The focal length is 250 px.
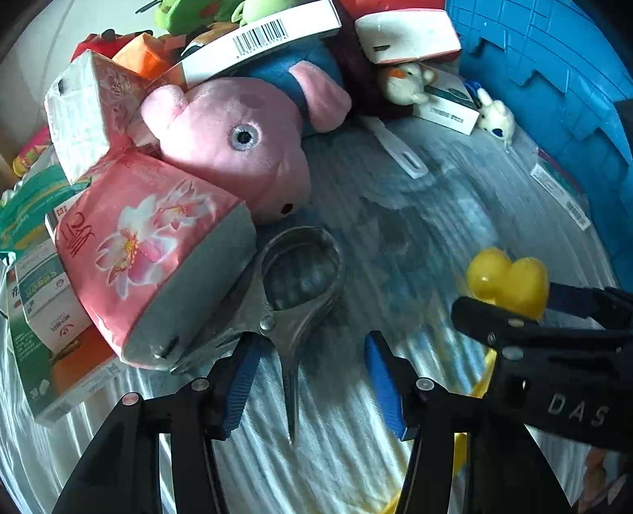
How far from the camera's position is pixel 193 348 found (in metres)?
0.12

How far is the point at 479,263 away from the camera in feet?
0.39

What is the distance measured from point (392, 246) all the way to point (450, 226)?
5.2 centimetres

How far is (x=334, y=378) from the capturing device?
0.11 metres

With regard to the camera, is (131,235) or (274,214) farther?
(274,214)

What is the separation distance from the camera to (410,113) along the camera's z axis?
21.9 centimetres

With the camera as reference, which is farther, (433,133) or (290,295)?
(433,133)

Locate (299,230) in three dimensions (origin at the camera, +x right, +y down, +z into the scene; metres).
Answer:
(-0.009, -0.015, 0.136)

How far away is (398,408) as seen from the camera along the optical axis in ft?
0.22

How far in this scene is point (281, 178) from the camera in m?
0.13

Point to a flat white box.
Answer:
[260,36]

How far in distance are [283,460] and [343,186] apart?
0.17 m

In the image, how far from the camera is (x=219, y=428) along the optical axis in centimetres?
5.8

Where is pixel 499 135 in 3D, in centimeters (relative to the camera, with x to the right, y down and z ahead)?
(21.8, -14.9, 21.1)

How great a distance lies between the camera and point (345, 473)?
3.50 inches

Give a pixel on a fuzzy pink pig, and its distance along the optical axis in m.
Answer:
[232, 156], 0.117 m

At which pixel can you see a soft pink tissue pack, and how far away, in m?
(151, 253), 0.087 m

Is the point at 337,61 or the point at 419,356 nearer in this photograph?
the point at 419,356

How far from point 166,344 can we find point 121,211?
7.2cm

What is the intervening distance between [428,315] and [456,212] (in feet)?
0.28
